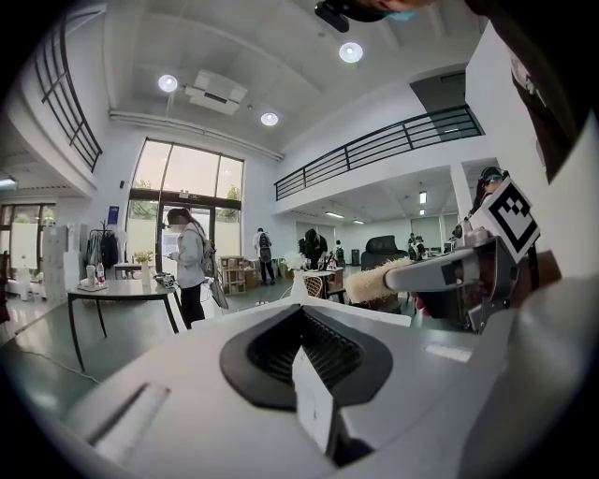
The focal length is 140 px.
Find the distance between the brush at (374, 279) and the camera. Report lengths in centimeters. 15 centimeters.
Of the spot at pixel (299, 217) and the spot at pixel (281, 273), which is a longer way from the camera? The spot at pixel (299, 217).
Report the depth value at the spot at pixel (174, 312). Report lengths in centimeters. 180 centimeters.
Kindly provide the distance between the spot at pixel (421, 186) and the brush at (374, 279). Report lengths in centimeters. 438 centimeters.
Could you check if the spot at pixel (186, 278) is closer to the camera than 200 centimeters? Yes.
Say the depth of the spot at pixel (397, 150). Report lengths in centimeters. 235 centimeters.
